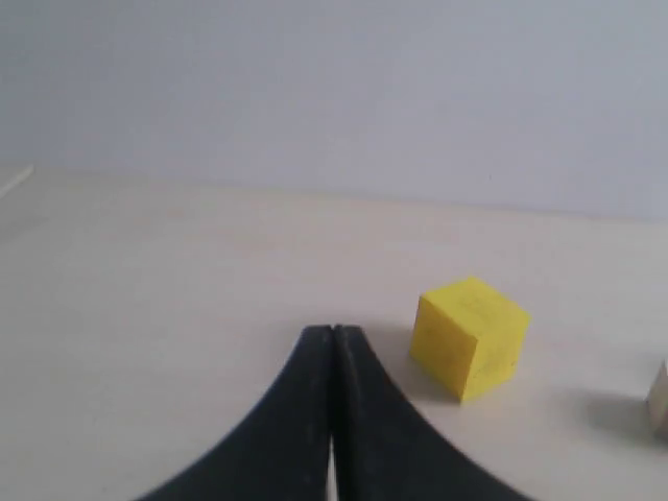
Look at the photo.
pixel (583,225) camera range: 27.4 in
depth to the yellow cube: 14.5 in
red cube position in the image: no red cube in this image
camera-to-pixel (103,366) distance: 15.5 in
